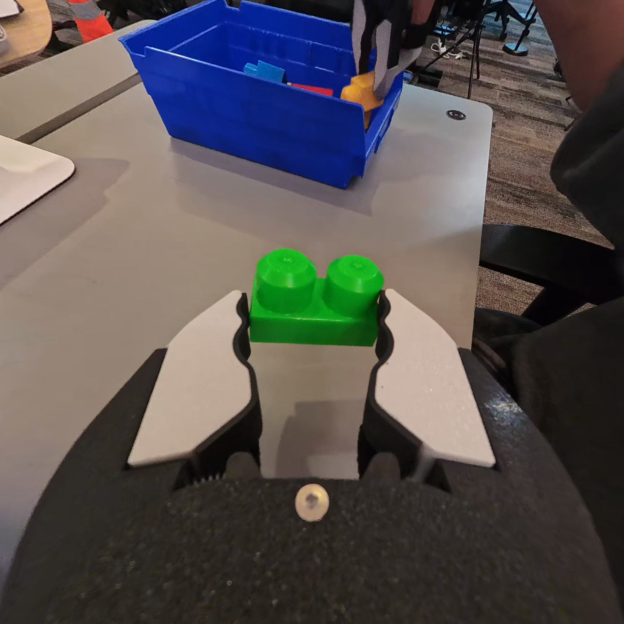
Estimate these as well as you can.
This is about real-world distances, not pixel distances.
| spatial distance the point at (268,377) to the point at (615,56) | 41.5 cm. |
| spatial distance the point at (620,579) to the point at (444,396) | 25.9 cm. |
| spatial distance the point at (332,424) to the point at (7,359) | 26.2 cm. |
| lens-to-point at (7,359) distance | 22.3 cm. |
| the point at (332,424) observed depth | 21.3 cm. |
| estimated depth of the point at (620,579) | 18.2 cm. |
